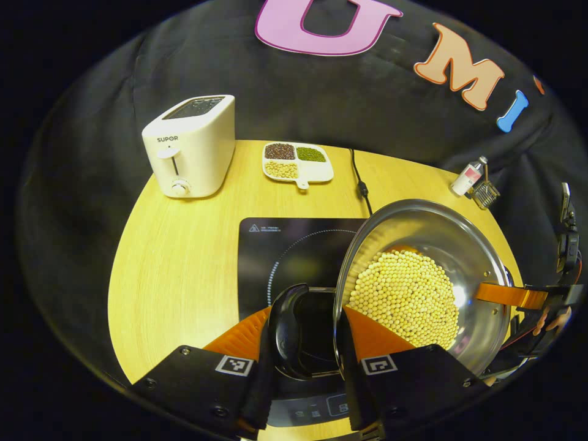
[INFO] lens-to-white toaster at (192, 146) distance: 22.8 centimeters
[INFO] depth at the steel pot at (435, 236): 20.5 centimeters
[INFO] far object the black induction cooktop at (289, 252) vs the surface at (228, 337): The black induction cooktop at (289, 252)
